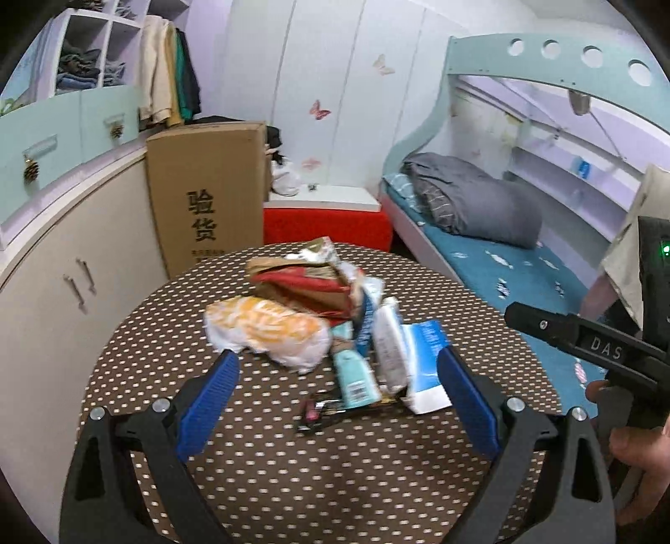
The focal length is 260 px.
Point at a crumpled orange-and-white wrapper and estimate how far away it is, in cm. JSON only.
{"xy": [268, 331], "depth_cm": 22.1}
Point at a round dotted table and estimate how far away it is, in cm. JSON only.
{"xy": [293, 481], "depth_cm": 15.2}
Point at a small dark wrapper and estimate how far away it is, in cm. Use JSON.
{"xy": [318, 412], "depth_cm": 19.3}
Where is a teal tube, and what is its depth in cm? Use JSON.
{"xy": [354, 373], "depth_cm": 21.8}
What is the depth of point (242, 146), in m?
0.748
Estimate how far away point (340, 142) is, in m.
1.463
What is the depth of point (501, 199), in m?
1.202
